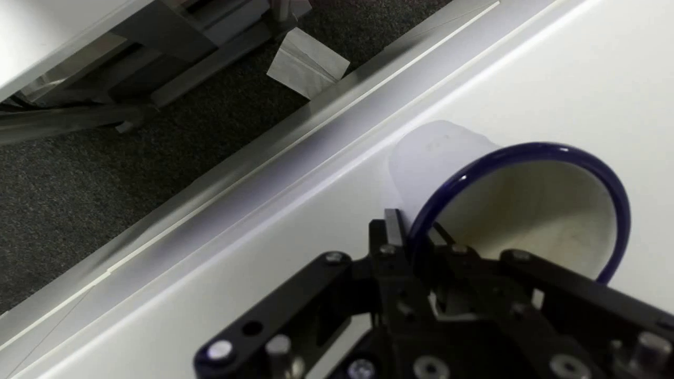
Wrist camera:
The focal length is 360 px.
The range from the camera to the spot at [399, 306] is 0.091 m.
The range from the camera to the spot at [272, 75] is 1.039 m.
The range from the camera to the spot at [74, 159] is 1.034 m.
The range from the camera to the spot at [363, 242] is 0.226 m.
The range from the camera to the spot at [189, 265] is 0.234 m.
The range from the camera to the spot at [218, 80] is 1.029 m.
